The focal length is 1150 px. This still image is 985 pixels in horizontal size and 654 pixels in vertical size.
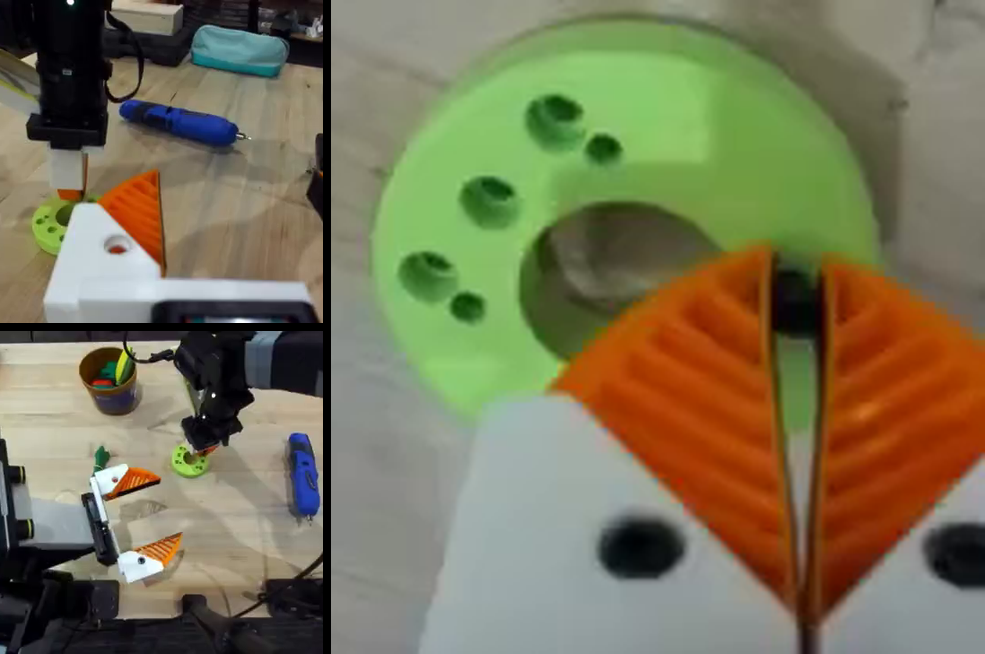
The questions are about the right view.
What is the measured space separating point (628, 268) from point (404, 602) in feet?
0.362

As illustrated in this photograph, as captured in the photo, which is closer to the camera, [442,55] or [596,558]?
[596,558]

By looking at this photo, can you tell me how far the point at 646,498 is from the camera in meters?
0.147

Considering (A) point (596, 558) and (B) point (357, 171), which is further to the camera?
(B) point (357, 171)

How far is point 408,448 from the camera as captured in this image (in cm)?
25.2

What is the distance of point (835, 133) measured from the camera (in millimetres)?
191

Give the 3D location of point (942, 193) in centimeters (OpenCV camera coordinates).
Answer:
(5.2, -2.4, 20.5)

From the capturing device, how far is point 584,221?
213 millimetres

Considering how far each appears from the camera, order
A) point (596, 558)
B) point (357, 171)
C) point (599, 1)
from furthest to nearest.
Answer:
point (357, 171), point (599, 1), point (596, 558)

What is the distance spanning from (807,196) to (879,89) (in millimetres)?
22

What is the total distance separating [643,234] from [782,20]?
4.8 centimetres

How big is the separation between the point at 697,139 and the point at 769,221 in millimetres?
19

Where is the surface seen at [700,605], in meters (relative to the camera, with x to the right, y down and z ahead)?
(0.005, 0.031, 0.130)

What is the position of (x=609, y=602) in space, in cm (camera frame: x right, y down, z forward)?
(-0.5, 3.1, 13.5)

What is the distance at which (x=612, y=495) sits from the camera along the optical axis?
148 millimetres

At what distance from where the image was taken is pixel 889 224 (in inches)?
8.26

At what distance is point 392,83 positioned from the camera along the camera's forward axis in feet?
0.665

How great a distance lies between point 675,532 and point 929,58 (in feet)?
0.316

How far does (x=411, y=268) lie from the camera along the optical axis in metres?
0.204

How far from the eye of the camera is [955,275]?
215 millimetres

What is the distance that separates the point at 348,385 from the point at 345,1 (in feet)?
0.269

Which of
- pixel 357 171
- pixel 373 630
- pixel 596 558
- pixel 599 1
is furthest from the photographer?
pixel 373 630
